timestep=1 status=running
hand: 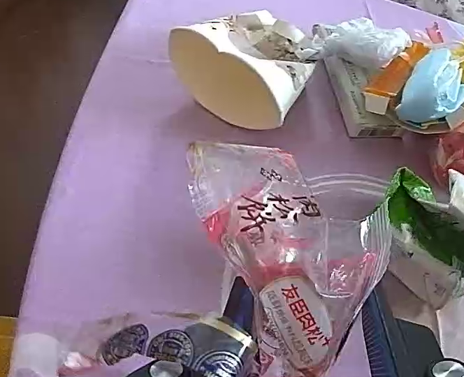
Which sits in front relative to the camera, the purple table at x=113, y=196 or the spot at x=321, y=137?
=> purple table at x=113, y=196
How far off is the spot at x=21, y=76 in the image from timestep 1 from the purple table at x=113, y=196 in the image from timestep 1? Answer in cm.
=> 90.0
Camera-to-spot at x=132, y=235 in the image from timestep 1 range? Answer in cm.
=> 22.2
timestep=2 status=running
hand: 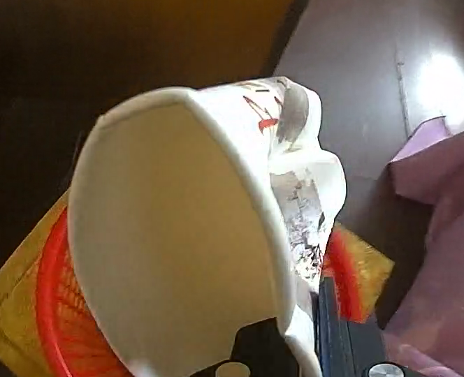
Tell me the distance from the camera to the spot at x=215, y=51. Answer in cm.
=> 56.1
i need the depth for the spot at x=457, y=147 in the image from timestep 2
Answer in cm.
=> 64.1
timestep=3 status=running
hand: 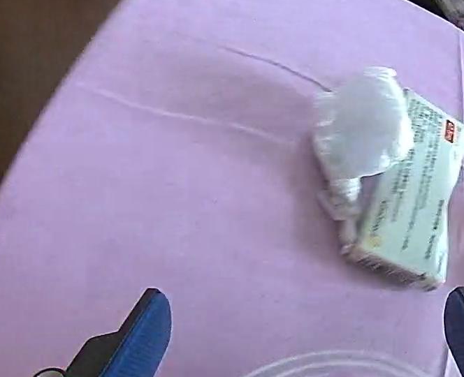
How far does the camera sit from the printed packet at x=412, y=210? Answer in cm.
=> 18.7
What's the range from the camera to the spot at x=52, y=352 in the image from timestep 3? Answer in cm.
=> 15.5
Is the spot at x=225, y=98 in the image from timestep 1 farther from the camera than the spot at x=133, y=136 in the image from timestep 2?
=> yes
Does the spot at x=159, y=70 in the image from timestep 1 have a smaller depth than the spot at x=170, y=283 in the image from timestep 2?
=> no
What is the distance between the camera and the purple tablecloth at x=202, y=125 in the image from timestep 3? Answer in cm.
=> 20.9
